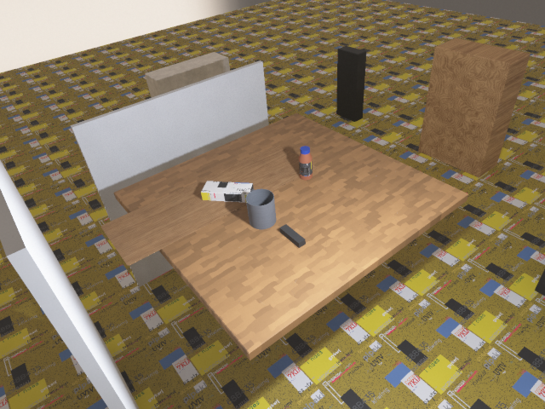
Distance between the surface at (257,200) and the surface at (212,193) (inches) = 6
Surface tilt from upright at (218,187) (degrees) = 90
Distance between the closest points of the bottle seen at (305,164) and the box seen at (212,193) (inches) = 6
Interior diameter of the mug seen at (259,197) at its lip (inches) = 3
